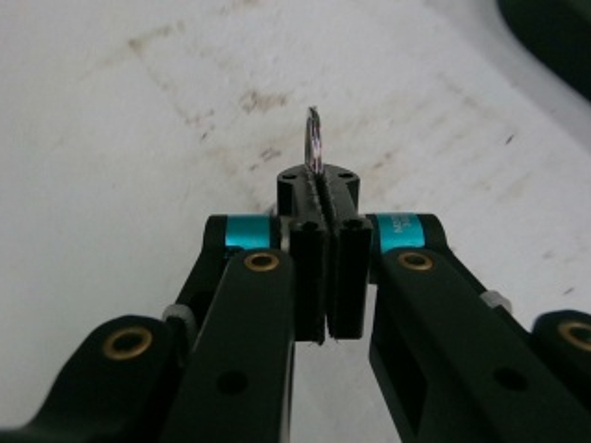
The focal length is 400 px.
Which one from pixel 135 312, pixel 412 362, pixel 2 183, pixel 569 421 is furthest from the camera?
pixel 2 183

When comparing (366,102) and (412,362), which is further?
(366,102)

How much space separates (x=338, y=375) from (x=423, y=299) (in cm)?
7.7

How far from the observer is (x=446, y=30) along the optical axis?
8.57 inches

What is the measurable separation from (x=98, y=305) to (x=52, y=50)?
0.14m

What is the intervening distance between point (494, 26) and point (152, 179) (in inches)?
7.81

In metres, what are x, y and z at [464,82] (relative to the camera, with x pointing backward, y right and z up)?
(-0.200, 0.083, 0.069)

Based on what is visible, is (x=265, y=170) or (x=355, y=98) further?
(x=355, y=98)

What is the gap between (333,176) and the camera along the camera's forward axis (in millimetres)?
112

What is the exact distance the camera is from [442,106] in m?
0.19

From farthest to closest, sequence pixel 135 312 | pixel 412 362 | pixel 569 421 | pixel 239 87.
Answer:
1. pixel 239 87
2. pixel 135 312
3. pixel 412 362
4. pixel 569 421

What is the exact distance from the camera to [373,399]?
0.13 m

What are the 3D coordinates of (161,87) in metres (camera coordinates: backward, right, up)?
(-0.188, -0.064, 0.064)

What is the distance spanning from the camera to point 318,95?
0.19 m

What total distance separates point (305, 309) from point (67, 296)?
0.10 meters

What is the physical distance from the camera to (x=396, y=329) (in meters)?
0.07

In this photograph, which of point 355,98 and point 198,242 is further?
point 355,98

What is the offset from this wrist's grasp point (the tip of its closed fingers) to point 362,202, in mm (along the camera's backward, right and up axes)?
(-52, 22, 14)

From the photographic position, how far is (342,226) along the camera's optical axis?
0.09 metres

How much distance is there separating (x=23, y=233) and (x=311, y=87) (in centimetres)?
13.8

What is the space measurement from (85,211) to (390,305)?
131 mm

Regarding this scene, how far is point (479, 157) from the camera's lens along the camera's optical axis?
0.18 m

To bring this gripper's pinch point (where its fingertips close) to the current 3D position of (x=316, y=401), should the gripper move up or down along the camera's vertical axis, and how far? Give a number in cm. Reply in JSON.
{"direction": "down", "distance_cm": 5.2}

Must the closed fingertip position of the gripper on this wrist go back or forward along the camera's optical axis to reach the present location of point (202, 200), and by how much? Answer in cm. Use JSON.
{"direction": "forward", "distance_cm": 4.8}

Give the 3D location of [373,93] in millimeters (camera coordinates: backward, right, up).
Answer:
(-193, 37, 62)

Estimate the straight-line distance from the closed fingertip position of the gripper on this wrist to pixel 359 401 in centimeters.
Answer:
5.7

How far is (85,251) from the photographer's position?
148 millimetres
